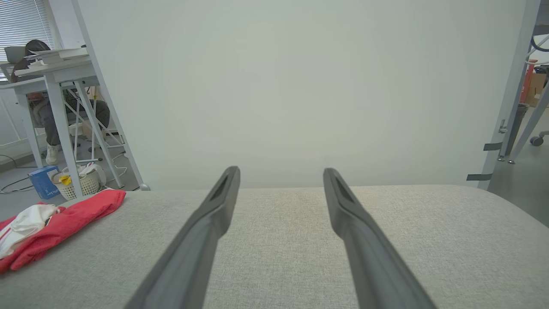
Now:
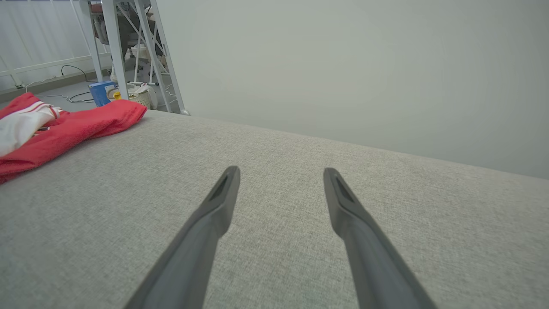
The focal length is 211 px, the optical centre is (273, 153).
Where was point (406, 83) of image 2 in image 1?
[299, 143]
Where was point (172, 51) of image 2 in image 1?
[129, 139]
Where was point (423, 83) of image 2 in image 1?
[308, 141]
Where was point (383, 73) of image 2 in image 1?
[285, 139]
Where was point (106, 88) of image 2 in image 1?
[49, 174]
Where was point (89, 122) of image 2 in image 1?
[93, 211]
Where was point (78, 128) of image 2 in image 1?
[87, 217]
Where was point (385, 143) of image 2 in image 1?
[300, 180]
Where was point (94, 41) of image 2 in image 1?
[32, 129]
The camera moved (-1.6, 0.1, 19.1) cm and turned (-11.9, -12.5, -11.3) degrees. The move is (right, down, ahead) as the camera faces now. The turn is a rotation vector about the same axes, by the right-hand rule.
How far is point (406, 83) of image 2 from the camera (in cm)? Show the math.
Match in image 1: (299, 143)
Lens distortion: small
Corrected for the turn = (299, 143) rotated by (11.9, 12.5, 11.3) degrees = (355, 107)
Disparity in x = 355 - 406 = -51 px
Pixels from centre = 355 - 273 = 82 px
Depth = (focal length · move right - pixels from centre · move ahead) / disparity = (211 · (-1.6) - 82 · 19.1) / (-51) = (-337.6 - 1566.2) / (-51) = -1903.8 / (-51) = 37.3 cm
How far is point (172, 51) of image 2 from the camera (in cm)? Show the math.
Match in image 1: (129, 139)
Lens distortion: small
Corrected for the turn = (129, 139) rotated by (11.9, 12.5, 11.3) degrees = (193, 76)
Disparity in y = 76 - 51 = 25 px
Pixels from centre = 76 - 153 = -77 px
Depth = (focal length · move down - pixels from centre · move ahead) / disparity = (211 · 0.1 - (-77) · 19.1) / 25 = (21.1 - (-1470.7)) / 25 = 1491.8 / 25 = 59.7 cm
